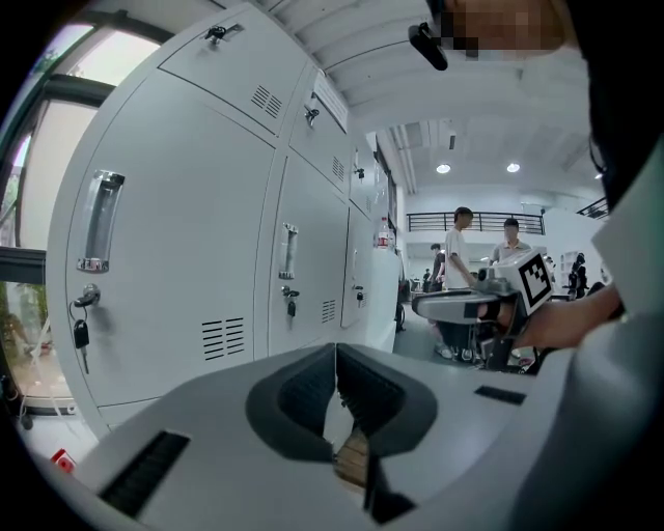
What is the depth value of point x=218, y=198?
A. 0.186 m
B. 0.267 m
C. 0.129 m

A

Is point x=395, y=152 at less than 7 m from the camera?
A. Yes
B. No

A

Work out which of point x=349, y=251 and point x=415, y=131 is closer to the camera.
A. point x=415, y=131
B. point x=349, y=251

B

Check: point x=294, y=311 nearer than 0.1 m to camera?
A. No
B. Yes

A

